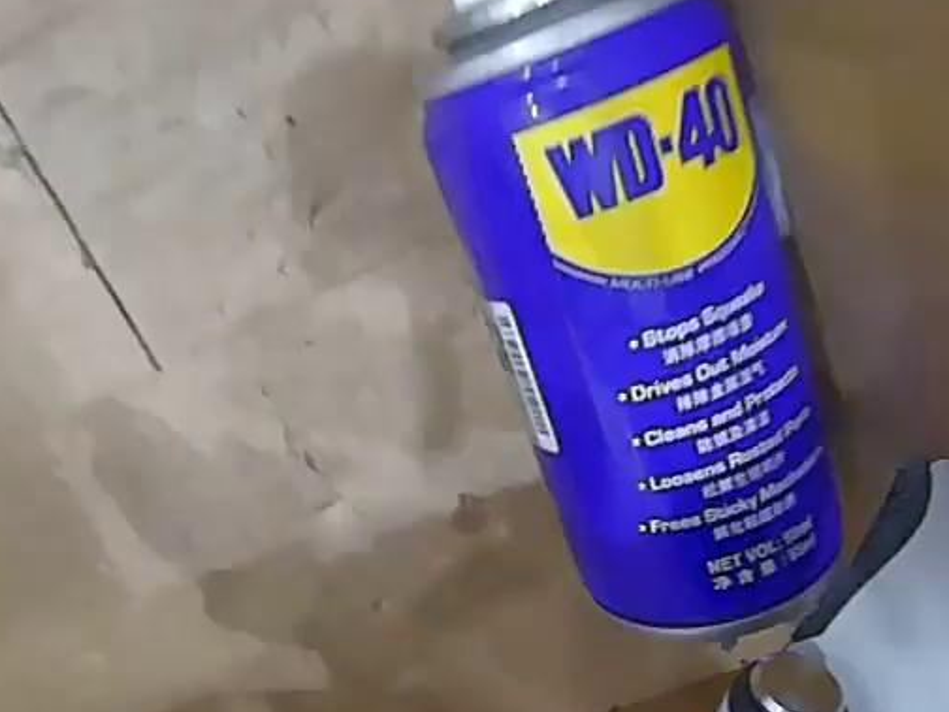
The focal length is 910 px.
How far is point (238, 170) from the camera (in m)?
0.161
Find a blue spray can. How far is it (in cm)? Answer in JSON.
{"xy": [643, 294], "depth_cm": 12.0}
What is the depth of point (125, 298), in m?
0.172
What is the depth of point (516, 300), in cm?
12.7
